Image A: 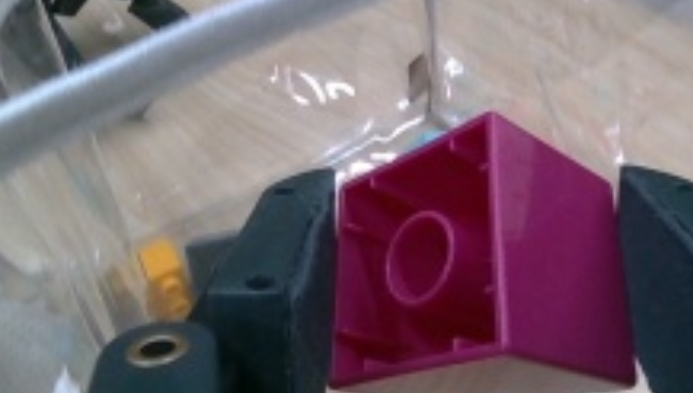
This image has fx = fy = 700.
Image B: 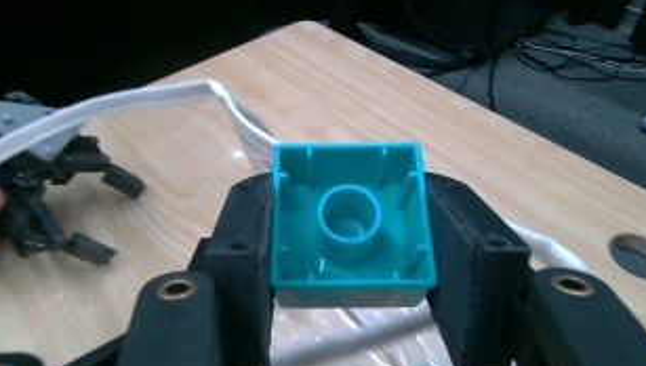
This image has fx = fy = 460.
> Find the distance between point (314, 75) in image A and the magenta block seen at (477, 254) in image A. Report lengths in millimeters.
Around 369 mm, point to point.
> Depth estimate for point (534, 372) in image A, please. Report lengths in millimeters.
It's about 89 mm away.
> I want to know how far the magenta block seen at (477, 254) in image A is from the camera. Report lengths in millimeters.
Its depth is about 97 mm.
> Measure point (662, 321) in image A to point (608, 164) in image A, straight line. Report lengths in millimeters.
Around 231 mm.
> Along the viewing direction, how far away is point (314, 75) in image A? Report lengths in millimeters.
About 453 mm.
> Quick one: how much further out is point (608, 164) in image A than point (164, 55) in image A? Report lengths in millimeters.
Approximately 181 mm.
